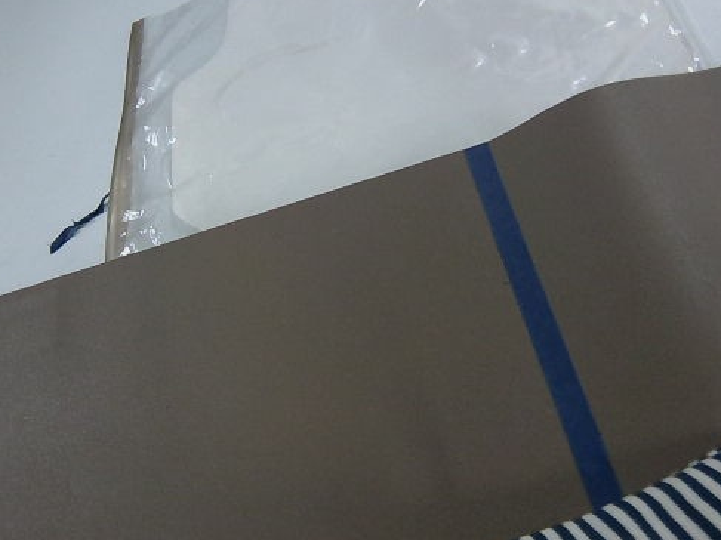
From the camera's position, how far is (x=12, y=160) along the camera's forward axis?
1.680 ft

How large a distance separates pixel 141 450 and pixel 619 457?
170 mm

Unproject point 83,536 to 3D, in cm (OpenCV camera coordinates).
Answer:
(-10.2, 9.8, 25.3)

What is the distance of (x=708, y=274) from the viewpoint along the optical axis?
237mm

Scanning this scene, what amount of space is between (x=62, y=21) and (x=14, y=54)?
0.165 feet

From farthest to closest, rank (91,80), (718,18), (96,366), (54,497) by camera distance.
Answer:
(91,80) → (718,18) → (96,366) → (54,497)

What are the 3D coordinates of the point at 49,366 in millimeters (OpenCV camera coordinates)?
(-133, 41, 291)

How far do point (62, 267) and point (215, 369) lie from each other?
23.4 cm

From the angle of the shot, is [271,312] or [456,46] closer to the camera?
[271,312]

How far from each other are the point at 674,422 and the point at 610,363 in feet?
0.084

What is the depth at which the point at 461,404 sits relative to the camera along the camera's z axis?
9.42 inches

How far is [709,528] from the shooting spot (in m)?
0.182

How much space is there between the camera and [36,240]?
46.8 cm

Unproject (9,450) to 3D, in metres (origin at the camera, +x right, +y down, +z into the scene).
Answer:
(-0.143, 0.074, 0.277)

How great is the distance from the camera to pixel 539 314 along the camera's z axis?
0.246m

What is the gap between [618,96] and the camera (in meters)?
0.273

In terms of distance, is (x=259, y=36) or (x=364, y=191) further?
(x=259, y=36)

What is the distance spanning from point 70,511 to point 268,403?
0.086 m

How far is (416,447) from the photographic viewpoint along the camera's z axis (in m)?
0.237

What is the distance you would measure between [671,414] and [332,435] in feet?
0.364

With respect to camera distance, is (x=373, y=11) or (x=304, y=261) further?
(x=373, y=11)

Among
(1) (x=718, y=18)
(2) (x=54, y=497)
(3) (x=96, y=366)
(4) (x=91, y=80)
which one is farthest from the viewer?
(4) (x=91, y=80)

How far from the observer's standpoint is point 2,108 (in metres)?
0.544
